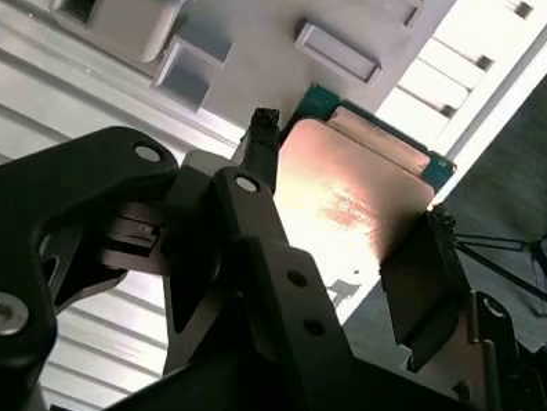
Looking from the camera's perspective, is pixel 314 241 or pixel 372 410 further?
pixel 314 241

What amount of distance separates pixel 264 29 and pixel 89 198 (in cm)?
29.6

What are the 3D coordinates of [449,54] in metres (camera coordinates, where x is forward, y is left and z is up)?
(0.368, -0.119, 0.101)

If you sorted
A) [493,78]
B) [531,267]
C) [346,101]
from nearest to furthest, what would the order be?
1. [346,101]
2. [493,78]
3. [531,267]

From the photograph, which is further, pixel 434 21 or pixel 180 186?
pixel 434 21

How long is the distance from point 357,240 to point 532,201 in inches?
54.60

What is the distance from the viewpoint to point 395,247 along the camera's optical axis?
15.1 cm

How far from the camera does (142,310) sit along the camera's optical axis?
1.642ft

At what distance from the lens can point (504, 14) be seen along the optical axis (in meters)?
0.35

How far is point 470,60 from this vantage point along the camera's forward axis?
0.37 meters

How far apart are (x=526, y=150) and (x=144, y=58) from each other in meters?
1.27

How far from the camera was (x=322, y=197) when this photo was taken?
144mm

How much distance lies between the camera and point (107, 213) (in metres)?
0.10

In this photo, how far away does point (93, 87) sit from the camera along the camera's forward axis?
397 mm

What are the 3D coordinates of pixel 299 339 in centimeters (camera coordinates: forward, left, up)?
(7.3, -0.3, -1.8)

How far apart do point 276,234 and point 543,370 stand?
0.06 meters

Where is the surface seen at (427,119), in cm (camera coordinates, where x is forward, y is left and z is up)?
(39.2, -11.1, 6.1)

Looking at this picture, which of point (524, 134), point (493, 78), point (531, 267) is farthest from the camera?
point (531, 267)

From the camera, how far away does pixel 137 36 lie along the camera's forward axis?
0.23 m

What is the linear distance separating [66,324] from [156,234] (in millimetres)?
456

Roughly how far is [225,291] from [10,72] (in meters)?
0.37

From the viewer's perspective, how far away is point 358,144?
0.14m

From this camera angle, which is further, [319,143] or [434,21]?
[434,21]
